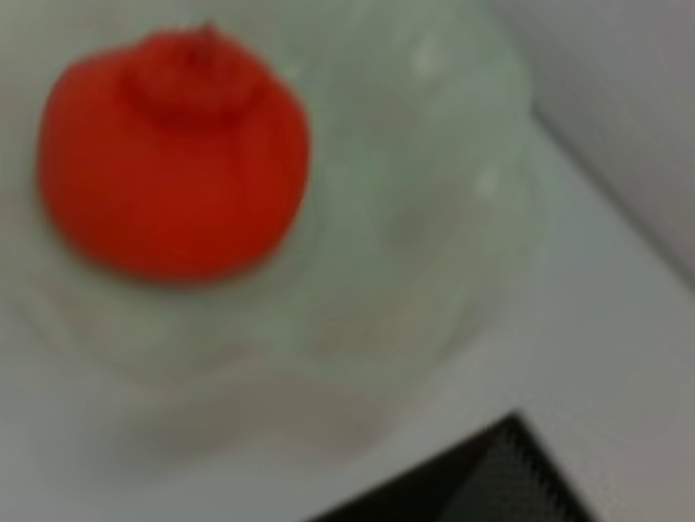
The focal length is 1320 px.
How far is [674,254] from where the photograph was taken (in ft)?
1.626

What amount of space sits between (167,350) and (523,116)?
0.144 m

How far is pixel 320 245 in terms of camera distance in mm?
455

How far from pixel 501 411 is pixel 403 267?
0.058 m

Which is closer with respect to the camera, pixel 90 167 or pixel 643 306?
pixel 90 167

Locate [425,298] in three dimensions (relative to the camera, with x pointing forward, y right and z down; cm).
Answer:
(41.0, 2.4, 1.2)

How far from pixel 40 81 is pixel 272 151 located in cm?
9.1

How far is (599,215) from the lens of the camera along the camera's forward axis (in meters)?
0.504

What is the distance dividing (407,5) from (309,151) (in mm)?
77

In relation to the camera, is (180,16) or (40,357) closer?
(40,357)

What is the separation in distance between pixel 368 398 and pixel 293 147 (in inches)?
3.34

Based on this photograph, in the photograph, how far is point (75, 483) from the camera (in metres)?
0.386

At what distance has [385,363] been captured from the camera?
1.283ft

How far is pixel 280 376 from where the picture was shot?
0.424 metres

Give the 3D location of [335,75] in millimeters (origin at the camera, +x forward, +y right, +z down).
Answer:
(485, -4, -69)

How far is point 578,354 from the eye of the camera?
18.21 inches

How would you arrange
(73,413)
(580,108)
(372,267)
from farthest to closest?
1. (580,108)
2. (372,267)
3. (73,413)

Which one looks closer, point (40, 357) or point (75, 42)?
point (40, 357)

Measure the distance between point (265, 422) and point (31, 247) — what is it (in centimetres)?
9.3

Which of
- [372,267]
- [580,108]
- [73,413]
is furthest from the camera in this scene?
[580,108]

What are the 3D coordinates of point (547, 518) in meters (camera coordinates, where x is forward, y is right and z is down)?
(0.308, 0.046, 0.060)

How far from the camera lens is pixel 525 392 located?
447 millimetres

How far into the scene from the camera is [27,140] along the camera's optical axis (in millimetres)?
437
